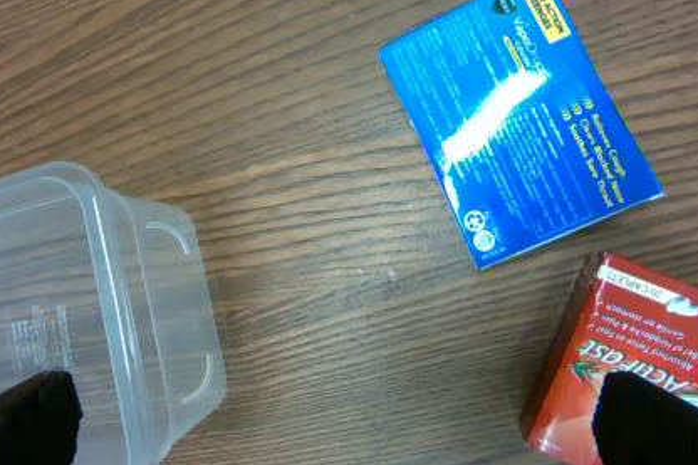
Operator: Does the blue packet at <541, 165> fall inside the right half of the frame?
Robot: yes
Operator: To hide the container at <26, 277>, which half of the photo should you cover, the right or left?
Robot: left
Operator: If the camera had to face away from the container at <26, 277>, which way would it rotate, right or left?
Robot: right
